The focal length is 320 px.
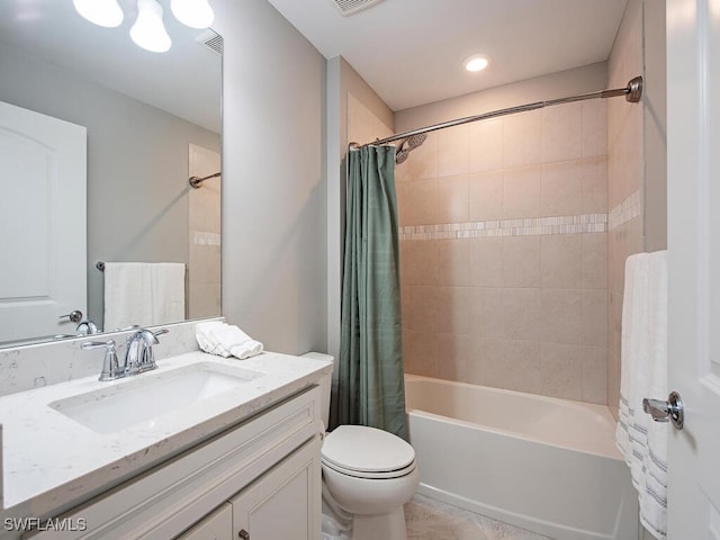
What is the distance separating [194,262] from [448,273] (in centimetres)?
174

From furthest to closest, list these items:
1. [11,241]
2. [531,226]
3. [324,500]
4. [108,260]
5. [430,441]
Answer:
[531,226] > [430,441] > [324,500] > [108,260] > [11,241]

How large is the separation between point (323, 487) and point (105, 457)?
1.12 metres

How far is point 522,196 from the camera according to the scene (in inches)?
84.5

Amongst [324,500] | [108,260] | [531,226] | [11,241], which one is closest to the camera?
[11,241]

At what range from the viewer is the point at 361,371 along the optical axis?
177cm

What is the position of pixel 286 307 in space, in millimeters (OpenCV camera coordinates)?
(-377, 193, 1635)

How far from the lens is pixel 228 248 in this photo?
1.35 meters

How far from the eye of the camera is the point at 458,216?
236 cm

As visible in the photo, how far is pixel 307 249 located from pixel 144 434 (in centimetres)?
128

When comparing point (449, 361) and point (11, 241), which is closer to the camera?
point (11, 241)

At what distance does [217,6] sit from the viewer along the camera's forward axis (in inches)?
51.7

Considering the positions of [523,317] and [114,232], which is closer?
[114,232]

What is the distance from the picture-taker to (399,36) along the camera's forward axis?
1.73 m

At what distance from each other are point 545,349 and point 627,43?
1.69 m

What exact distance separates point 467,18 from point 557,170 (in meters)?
1.05

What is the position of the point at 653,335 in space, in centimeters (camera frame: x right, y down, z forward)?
(88, 20, 96)

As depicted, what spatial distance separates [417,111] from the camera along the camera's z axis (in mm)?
2521

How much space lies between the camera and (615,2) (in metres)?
1.49

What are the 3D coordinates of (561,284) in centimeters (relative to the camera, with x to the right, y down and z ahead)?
(129, 9, 204)

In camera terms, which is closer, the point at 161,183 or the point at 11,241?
the point at 11,241

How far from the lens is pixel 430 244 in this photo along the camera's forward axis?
2467 mm

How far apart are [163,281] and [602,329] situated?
2.33 meters
